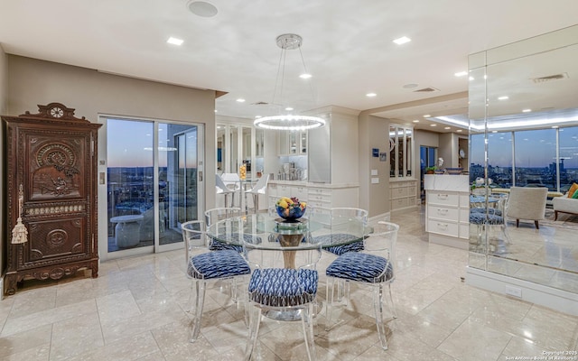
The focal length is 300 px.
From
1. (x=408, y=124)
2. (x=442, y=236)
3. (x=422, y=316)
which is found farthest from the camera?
(x=408, y=124)

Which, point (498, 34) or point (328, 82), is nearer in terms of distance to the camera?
point (498, 34)

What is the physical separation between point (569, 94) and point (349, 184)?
4.16m

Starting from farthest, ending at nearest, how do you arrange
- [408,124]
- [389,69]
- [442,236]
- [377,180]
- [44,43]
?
[408,124], [377,180], [442,236], [389,69], [44,43]

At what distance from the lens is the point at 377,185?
7.11 m

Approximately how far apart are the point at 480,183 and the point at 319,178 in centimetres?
371

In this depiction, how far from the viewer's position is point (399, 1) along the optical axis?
7.72ft

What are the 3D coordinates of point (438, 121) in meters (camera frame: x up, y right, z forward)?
(1.69, 4.28, 8.48)

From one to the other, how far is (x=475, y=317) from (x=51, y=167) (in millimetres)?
4522

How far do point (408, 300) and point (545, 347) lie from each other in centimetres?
103

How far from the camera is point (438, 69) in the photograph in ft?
12.9

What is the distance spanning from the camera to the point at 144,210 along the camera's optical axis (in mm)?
4523

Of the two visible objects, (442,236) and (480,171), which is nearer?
(480,171)

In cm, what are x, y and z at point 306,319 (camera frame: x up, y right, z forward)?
(-112, 14, 239)

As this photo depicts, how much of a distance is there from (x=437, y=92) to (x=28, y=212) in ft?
19.8

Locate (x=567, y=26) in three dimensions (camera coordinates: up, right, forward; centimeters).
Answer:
(144, 261, 277)

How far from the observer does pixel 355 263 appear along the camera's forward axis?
248 centimetres

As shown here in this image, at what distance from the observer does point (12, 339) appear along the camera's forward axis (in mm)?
2275

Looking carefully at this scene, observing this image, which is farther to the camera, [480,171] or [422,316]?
[480,171]

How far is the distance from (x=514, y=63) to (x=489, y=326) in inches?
108

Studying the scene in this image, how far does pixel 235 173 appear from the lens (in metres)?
7.70

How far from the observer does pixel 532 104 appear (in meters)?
3.38

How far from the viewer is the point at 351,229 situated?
2.91 metres
